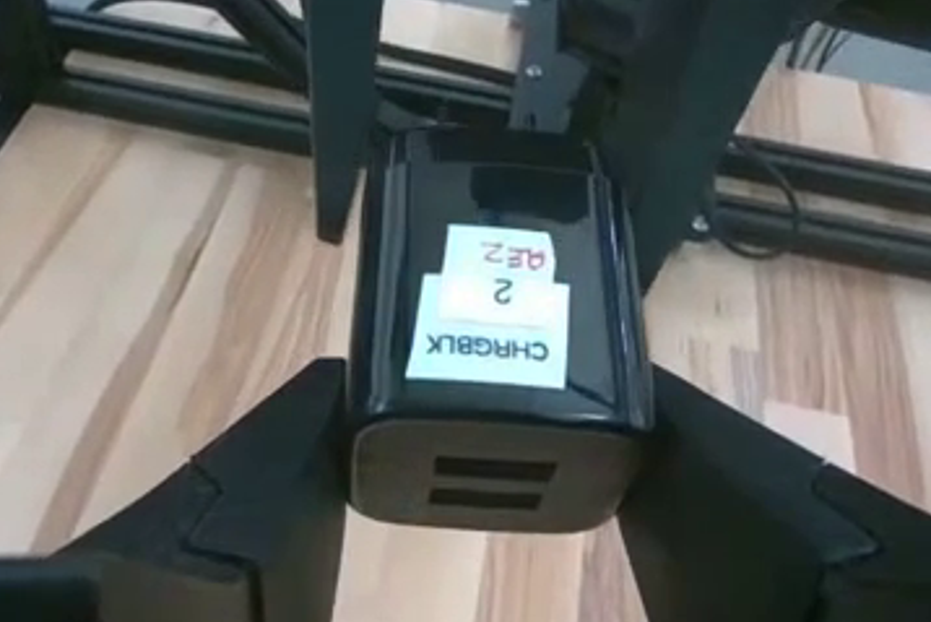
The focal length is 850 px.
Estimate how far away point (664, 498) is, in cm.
8.6
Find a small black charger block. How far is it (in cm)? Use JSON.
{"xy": [503, 404], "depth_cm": 8.0}
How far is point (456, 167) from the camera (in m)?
0.097
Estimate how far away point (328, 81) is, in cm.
11.6
